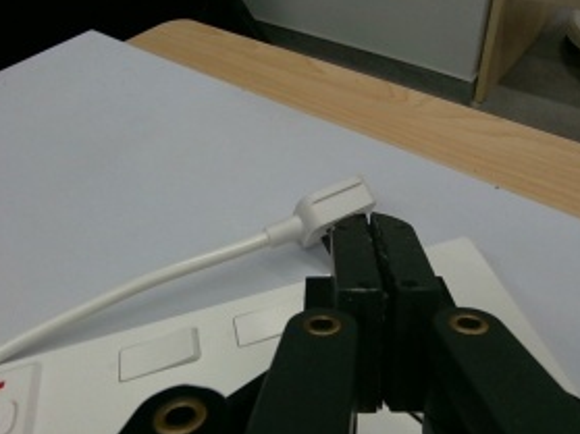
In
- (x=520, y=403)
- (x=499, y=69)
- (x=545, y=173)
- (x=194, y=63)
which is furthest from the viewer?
(x=499, y=69)

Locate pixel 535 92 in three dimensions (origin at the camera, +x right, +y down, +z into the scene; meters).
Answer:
(0.782, -0.398, 1.375)

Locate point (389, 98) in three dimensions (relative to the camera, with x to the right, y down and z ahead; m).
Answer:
(0.080, -0.094, 0.355)

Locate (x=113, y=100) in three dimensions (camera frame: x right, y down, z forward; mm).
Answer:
(-133, -88, 355)

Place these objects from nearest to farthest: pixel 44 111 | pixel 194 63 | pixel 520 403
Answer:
1. pixel 520 403
2. pixel 44 111
3. pixel 194 63

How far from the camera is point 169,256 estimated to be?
239 mm

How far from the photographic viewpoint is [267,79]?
15.51 inches

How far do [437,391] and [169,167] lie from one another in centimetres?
24.8

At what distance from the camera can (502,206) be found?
23.6 centimetres

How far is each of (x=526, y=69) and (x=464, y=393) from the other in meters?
1.695

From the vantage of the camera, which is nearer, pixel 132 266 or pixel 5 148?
pixel 132 266

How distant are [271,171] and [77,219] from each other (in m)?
0.113

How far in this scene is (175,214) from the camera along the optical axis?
260 mm

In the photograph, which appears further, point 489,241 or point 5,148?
point 5,148

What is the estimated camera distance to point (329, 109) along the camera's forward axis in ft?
1.162

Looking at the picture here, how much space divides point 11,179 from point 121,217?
0.091m

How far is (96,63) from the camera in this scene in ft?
1.319

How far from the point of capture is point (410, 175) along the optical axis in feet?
0.858

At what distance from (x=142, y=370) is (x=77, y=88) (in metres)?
0.287

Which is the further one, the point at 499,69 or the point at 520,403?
the point at 499,69

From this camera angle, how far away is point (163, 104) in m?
0.344

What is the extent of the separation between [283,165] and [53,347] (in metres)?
0.153

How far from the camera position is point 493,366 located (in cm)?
5.9
